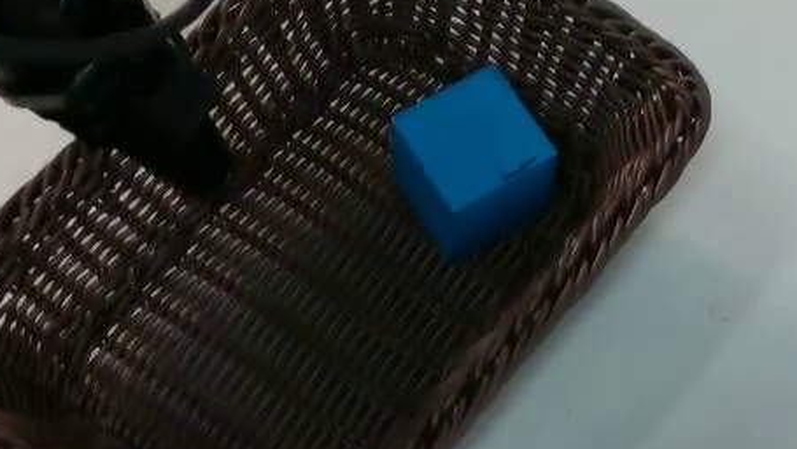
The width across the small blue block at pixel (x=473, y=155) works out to 0.066 metres.
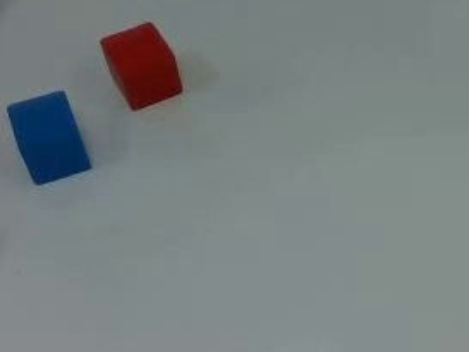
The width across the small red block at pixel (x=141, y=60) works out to 0.031 metres.
